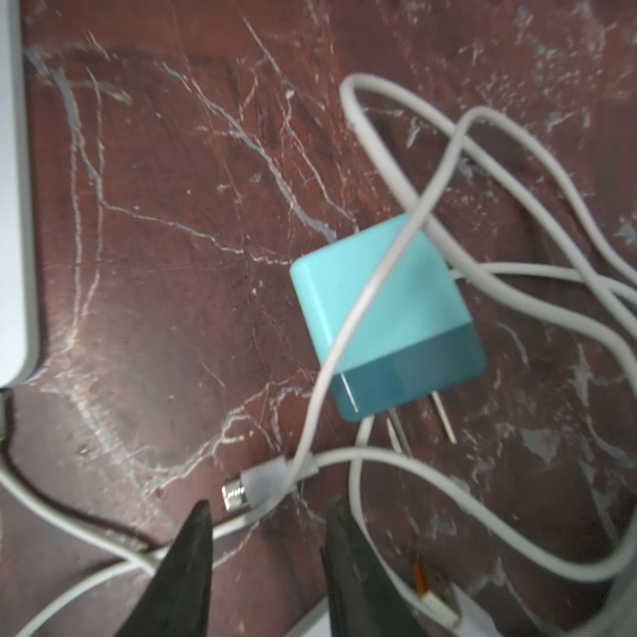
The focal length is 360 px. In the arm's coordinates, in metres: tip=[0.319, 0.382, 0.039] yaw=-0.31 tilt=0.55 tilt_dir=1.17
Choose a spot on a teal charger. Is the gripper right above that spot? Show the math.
Teal charger: at (415, 350)
Going straight down, the gripper lands at: (264, 482)
Error right in the image ≈ 0.038 m
Error up in the image ≈ 0.042 m
Image right, in the arm's axes = (cos(yaw), sin(yaw)) = (cos(-0.31), sin(-0.31)) = (0.952, -0.305)
Image up, in the arm's axes = (-sin(yaw), cos(yaw)) = (0.305, 0.952)
Move = error right × image right + error up × image up = 0.038 × (0.952, -0.305) + 0.042 × (0.305, 0.952) = (0.049, 0.028) m
New position = tip + move = (0.319, 0.382) + (0.049, 0.028) = (0.368, 0.410) m
Distance to move = √(0.049² + 0.028²) = 0.056 m
Lined up (within 0.02 m)? 0.056 ≥ 0.02, so no
